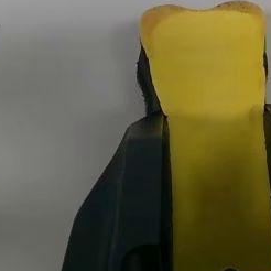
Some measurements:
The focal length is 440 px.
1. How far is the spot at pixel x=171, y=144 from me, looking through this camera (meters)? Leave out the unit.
0.093
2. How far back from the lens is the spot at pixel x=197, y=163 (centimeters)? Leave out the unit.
9.3
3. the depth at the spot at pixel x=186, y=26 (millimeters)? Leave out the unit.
97
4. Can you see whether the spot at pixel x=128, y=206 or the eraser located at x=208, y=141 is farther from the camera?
eraser located at x=208, y=141
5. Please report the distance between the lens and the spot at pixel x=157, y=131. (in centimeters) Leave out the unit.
8.4
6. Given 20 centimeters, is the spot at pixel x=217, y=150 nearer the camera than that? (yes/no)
Yes.
